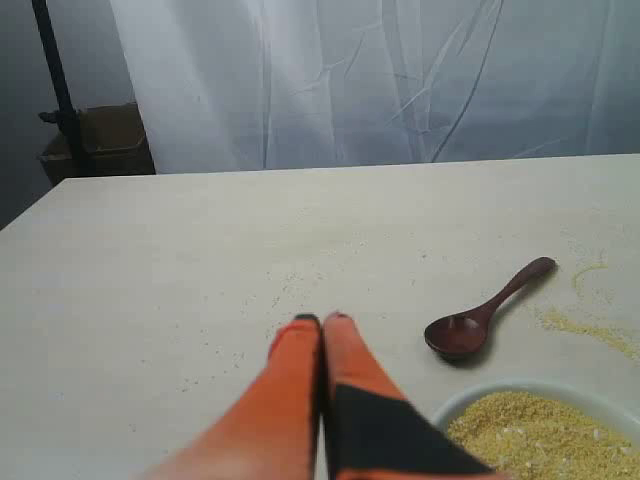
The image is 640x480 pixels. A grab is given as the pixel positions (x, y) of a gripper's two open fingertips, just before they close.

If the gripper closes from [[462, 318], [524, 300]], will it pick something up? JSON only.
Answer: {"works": false, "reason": "finger_hits_object"}

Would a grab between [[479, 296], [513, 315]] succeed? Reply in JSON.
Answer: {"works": true}

